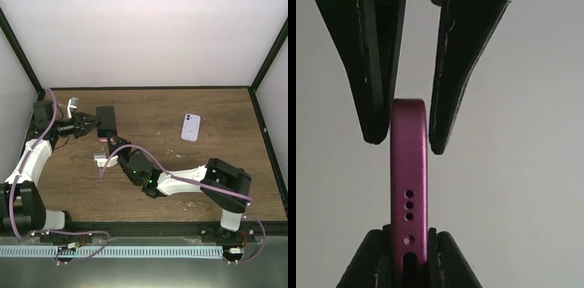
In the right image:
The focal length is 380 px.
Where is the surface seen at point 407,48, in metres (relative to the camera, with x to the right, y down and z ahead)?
(-0.054, -0.155, 0.606)

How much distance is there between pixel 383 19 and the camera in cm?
15.3

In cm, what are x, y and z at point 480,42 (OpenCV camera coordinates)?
(1.2, -3.1, 11.5)

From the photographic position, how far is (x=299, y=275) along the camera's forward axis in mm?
563

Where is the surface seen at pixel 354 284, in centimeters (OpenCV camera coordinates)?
(-1.5, 2.4, 6.5)

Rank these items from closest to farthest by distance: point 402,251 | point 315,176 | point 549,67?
point 402,251 < point 315,176 < point 549,67

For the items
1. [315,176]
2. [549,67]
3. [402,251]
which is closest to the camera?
[402,251]

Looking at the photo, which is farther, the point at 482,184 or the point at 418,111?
the point at 482,184

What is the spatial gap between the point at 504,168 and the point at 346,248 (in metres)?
0.269

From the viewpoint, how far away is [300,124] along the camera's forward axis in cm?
58.2

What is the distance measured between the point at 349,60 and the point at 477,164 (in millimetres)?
485

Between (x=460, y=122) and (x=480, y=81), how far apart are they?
74mm

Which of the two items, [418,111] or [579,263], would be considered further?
[579,263]

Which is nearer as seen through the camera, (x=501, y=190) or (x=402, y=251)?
(x=402, y=251)

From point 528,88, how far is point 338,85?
0.304 m

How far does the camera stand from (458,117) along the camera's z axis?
0.599m

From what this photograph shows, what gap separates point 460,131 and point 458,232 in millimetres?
154

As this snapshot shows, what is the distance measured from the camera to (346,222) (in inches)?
22.64

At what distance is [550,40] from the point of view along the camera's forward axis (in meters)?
0.622

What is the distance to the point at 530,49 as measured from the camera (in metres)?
0.618

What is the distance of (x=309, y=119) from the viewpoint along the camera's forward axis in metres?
0.584

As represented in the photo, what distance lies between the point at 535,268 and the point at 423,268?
0.551 metres

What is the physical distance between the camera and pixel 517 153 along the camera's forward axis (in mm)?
603
